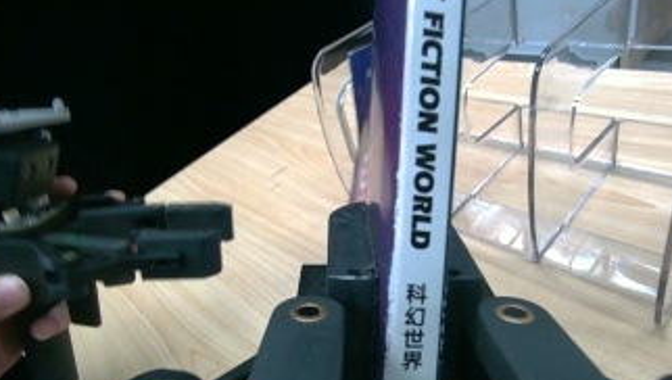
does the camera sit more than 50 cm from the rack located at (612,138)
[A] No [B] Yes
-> [A] No
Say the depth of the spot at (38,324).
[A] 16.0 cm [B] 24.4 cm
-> [B] 24.4 cm
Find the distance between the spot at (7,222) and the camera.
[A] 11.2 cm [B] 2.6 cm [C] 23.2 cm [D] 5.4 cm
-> [C] 23.2 cm
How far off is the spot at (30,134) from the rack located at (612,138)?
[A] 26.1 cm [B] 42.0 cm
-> [B] 42.0 cm
